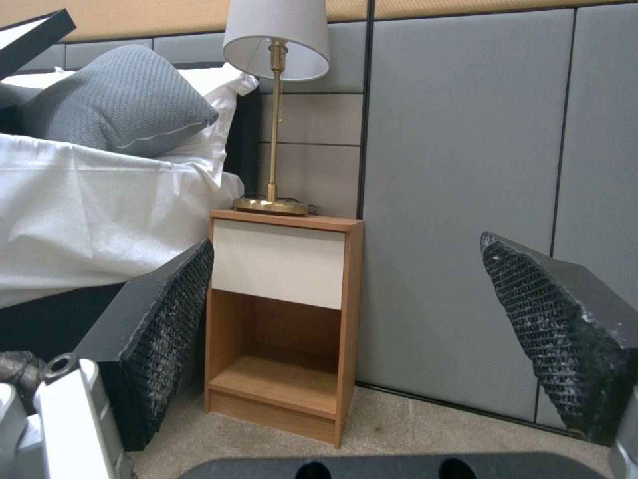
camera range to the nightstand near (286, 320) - 44 in
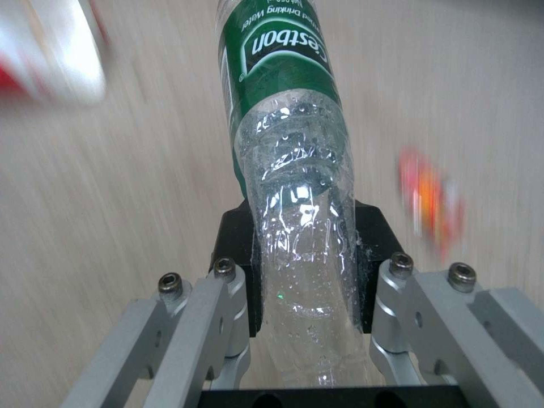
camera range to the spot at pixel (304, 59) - 4 in
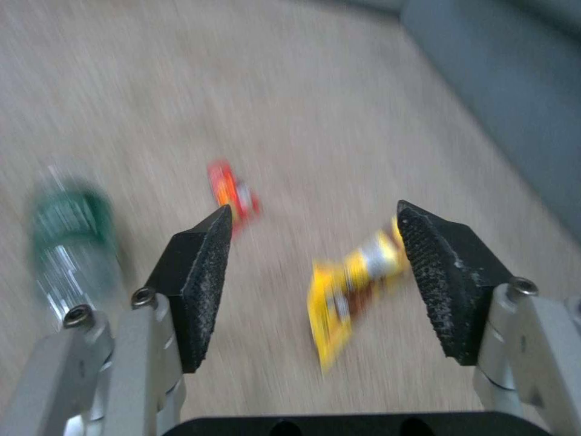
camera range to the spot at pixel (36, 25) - 18 in
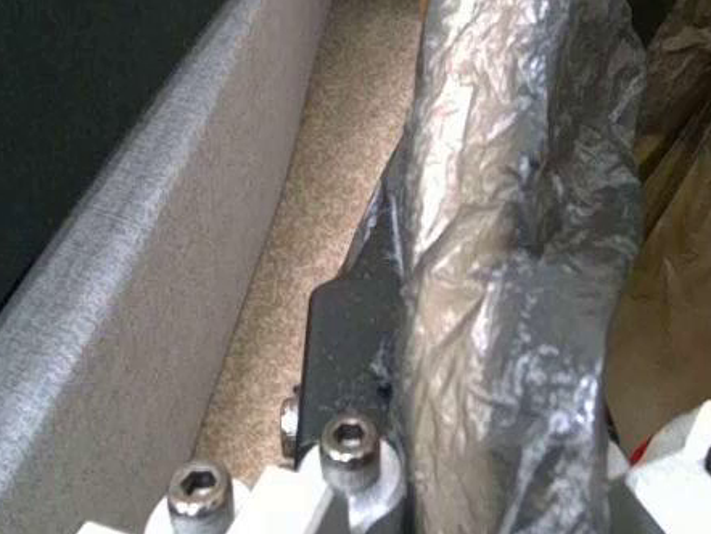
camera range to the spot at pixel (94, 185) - 17 in
